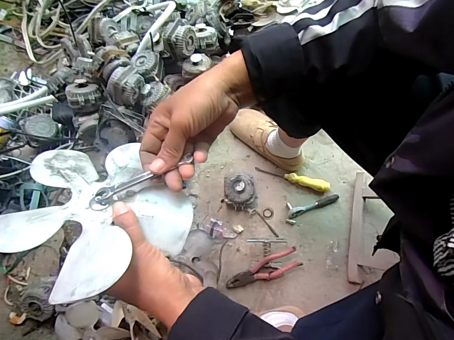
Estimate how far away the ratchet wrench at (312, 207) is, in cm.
79.2
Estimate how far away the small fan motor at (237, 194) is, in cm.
78.4
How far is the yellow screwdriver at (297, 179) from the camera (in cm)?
81.8
